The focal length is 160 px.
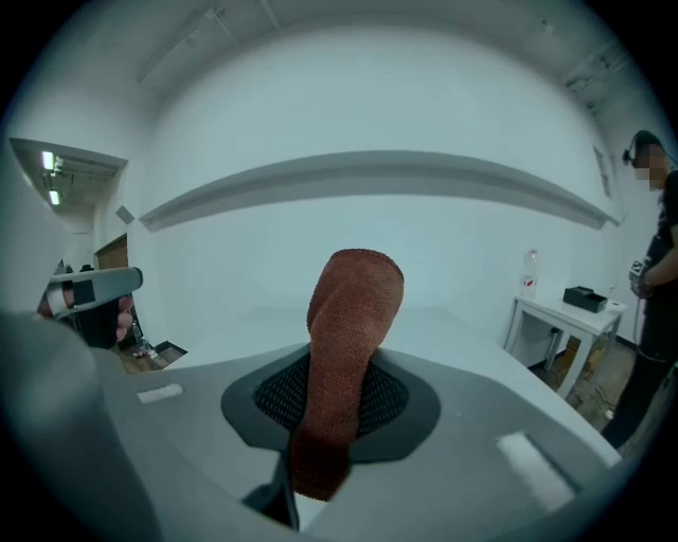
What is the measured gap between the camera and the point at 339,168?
738mm

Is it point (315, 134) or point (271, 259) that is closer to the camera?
point (315, 134)

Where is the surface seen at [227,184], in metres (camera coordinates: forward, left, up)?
(0.772, 0.659, 0.484)

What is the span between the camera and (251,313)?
0.720 m

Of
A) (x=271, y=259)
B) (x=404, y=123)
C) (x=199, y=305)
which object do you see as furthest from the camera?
(x=199, y=305)

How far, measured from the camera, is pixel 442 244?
719 mm

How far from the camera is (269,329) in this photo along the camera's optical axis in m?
0.583

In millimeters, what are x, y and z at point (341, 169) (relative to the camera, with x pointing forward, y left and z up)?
(739, -14, 490)

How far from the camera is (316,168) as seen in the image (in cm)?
73.4

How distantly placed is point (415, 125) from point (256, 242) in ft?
3.306

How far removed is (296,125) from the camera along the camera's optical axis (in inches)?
23.95

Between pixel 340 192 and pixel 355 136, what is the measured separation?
27.1 cm

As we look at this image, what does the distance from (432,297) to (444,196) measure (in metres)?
0.526

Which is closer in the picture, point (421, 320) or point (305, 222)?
point (421, 320)

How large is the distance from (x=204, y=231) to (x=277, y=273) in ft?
2.150

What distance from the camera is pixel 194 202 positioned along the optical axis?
896 mm

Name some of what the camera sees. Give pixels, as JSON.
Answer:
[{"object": "person", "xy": [659, 276]}, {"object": "cloth", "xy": [344, 350]}]

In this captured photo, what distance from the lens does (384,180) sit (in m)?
0.721
